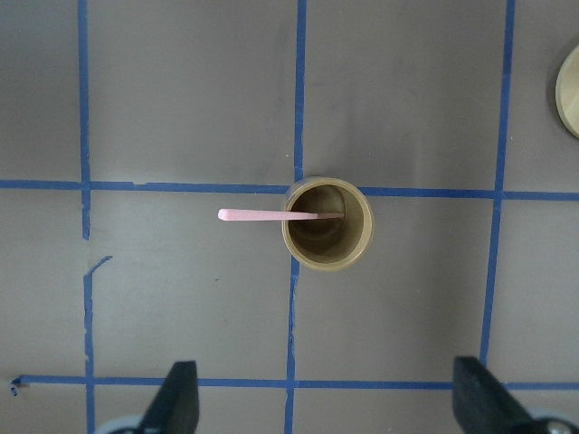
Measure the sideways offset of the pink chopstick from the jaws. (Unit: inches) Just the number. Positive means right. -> -2.2
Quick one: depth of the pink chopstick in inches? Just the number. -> 11.3
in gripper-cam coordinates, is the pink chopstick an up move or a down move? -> up
